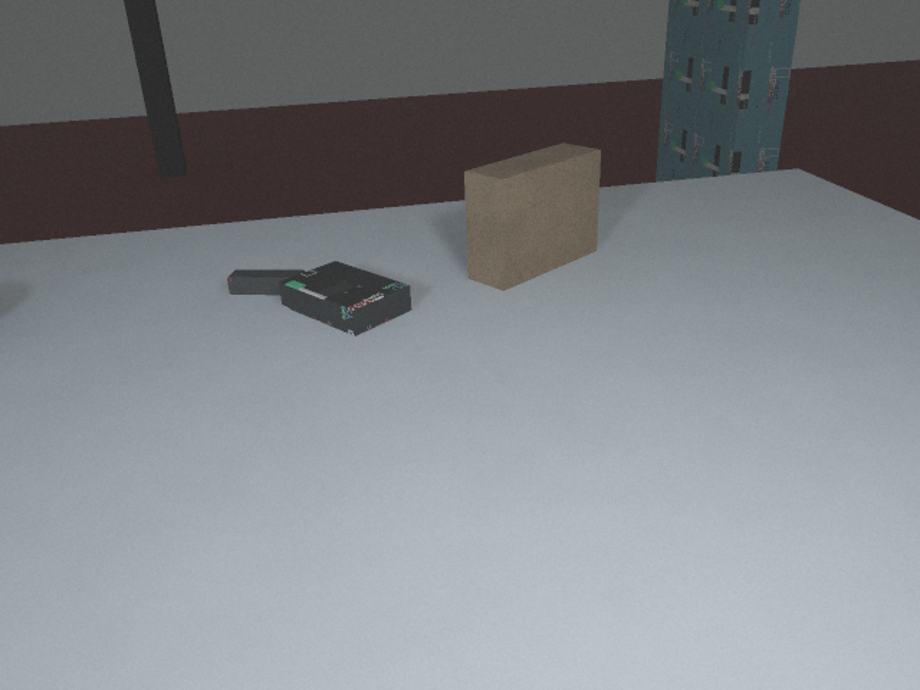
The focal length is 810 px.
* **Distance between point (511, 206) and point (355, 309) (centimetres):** 15.0
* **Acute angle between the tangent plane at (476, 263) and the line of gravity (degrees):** 0
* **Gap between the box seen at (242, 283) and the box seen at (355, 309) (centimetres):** 0.7
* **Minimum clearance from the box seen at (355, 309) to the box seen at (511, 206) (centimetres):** 7.6
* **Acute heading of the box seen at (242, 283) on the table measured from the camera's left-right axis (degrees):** 6
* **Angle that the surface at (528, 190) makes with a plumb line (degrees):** 0
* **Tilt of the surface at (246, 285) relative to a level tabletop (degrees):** 88
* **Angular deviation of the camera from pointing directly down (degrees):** 63
